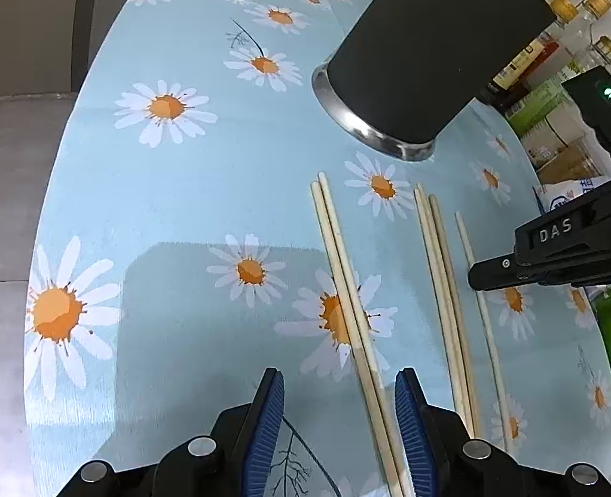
Looking at this photo, what's the depth of the surface at (83, 460)?
a: 217 millimeters
b: 103 millimeters
b
Find the depth of the surface at (209, 495).
a: 33 millimeters
b: 64 millimeters
c: 17 millimeters
d: 8 millimeters
b
the depth at the surface at (405, 311)?
a: 359 millimeters
b: 199 millimeters
b
Compute the depth of the surface at (602, 115) in camera coordinates.
a: 74 millimeters
b: 221 millimeters
c: 128 millimeters
c
Who's closer to the camera, the surface at (229, 451) or the surface at (381, 128)?
a: the surface at (381, 128)
b: the surface at (229, 451)
b
What's the distance to the surface at (34, 401) from the camera position?
a: 105 millimeters
b: 49 millimeters
a
In three-dimensional space, how far apart are the surface at (34, 401) and the surface at (602, 115)?
a: 136 millimeters
b: 1168 millimeters
c: 278 millimeters
d: 570 millimeters
c
